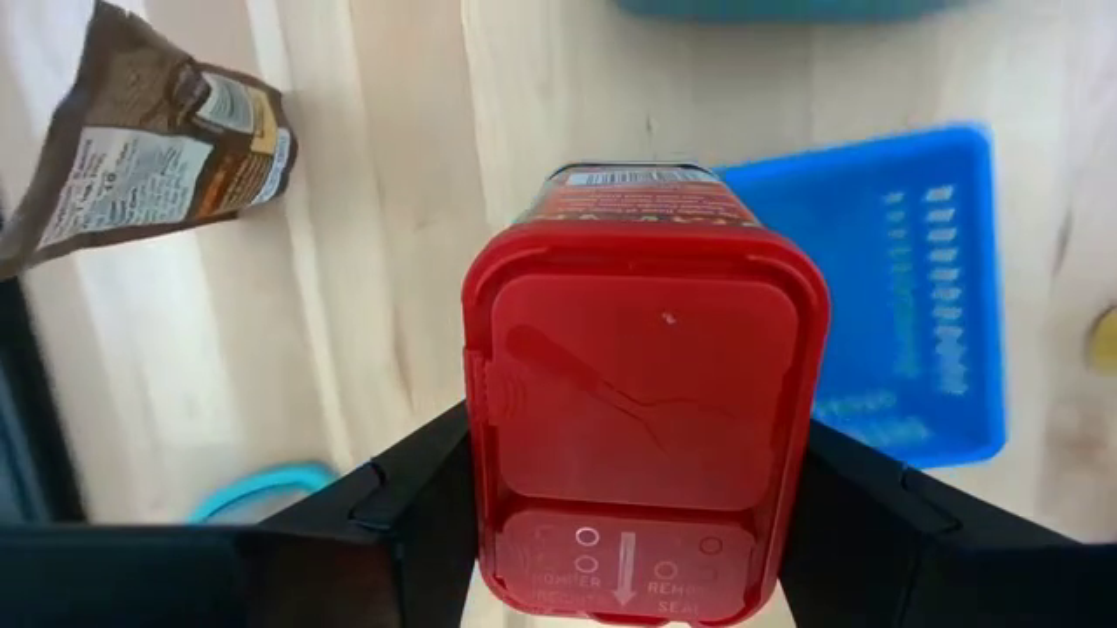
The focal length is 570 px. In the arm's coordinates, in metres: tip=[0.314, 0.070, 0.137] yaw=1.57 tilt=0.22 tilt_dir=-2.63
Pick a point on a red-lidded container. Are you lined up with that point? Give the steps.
Red-lidded container: pixel (644, 443)
Where the gripper would land: (616, 418)
Gap right in the image ~ 0.005 m
Gap up in the image ~ 0.007 m (measured in the arm's xy plane; from this camera angle, the point appears below the landing spot)
Image right, in the arm's axes = (cos(yaw), sin(yaw)) = (cos(1.57), sin(1.57)) = (0.001, 1.000)
Image up, in the arm's axes = (-sin(yaw), cos(yaw)) = (-1.000, 0.001)
Move = gap right * image right + gap up * image up = 0.005 * (0.001, 1.000) + 0.007 * (-1.000, 0.001) = (-0.007, 0.005) m
New position = tip + move = (0.314, 0.070) + (-0.007, 0.005) = (0.307, 0.075) m
Distance to move = sqrt((-0.007)**2 + 0.005**2) = 0.009 m
Lined up (within 0.02 m)? 0.009 < 0.02, so yes
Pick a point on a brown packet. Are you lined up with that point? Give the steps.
Brown packet: pixel (149, 136)
Where the gripper would land: (616, 418)
Gap right in the image ~ -0.152 m
Gap up in the image ~ 0.067 m
Image right, in the arm's axes = (cos(yaw), sin(yaw)) = (cos(1.57), sin(1.57)) = (0.001, 1.000)
Image up, in the arm's axes = (-sin(yaw), cos(yaw)) = (-1.000, 0.001)
Move = gap right * image right + gap up * image up = -0.152 * (0.001, 1.000) + 0.067 * (-1.000, 0.001) = (-0.067, -0.152) m
New position = tip + move = (0.314, 0.070) + (-0.067, -0.152) = (0.247, -0.082) m
Distance to move = sqrt((-0.067)**2 + (-0.152)**2) = 0.166 m
Lined up (within 0.02 m)? 0.166 >= 0.02, so no
